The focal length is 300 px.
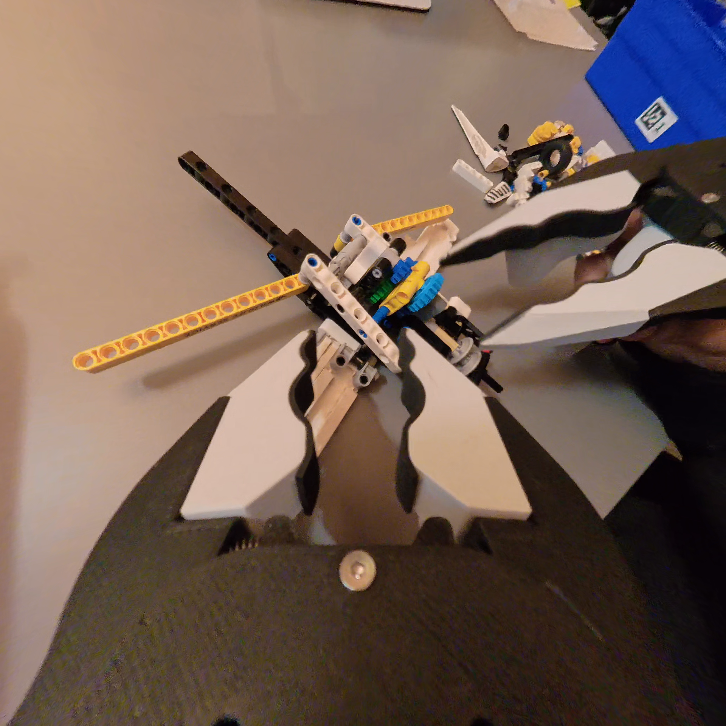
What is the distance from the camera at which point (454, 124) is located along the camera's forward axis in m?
0.305

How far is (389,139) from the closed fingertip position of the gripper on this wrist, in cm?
21.4

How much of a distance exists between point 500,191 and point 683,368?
0.199 meters

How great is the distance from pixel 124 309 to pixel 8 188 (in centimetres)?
8.6

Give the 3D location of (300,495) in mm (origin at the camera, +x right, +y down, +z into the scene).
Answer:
(-15, 30, 70)

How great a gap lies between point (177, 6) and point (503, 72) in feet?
1.182

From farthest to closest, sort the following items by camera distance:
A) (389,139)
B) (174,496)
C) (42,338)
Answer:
(389,139)
(42,338)
(174,496)

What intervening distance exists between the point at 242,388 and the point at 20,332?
12.5cm

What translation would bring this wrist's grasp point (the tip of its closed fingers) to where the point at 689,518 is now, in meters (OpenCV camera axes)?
(0.222, 0.120, 0.055)

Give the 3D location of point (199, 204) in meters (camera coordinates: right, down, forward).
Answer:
(-0.100, -0.097, 0.186)

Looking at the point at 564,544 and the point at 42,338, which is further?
the point at 42,338

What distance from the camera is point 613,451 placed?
22.4cm

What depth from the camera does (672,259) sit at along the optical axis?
0.131 metres

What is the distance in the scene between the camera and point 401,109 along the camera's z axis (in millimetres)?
285

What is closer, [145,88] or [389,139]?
[145,88]

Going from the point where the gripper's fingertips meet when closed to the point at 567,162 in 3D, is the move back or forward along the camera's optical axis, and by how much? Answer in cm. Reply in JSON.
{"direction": "forward", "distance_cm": 15.2}

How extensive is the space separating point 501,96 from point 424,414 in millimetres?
446

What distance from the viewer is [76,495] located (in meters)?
0.125

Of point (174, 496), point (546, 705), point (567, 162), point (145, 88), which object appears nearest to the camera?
point (546, 705)

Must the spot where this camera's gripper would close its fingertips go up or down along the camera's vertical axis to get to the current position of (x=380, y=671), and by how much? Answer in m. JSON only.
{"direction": "down", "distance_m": 0.055}

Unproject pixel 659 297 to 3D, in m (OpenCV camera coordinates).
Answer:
(0.122, -0.027, 0.126)

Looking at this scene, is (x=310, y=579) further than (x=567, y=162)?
No

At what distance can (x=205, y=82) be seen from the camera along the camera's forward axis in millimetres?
220

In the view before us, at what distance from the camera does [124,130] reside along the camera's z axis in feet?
0.613

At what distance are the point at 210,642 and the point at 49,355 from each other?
0.159 m

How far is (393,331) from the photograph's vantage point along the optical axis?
16.4 centimetres

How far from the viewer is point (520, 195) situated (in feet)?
0.945
